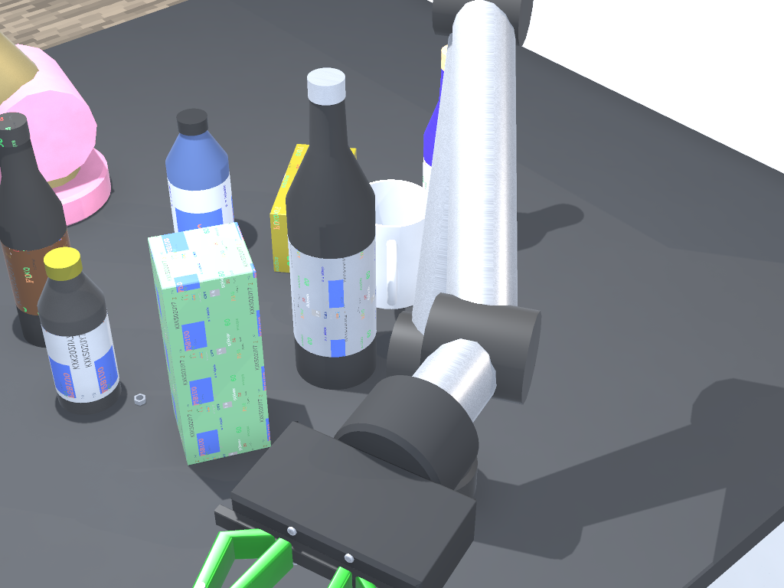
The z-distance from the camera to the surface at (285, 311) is 1.22 m.
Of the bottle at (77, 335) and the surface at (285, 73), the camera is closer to the bottle at (77, 335).
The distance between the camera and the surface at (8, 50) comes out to 1.24 m.
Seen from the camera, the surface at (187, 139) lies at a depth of 1.19 m.
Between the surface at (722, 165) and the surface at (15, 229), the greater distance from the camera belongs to the surface at (722, 165).
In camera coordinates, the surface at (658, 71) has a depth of 1.49 m.
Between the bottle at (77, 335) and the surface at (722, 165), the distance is 0.77 m.
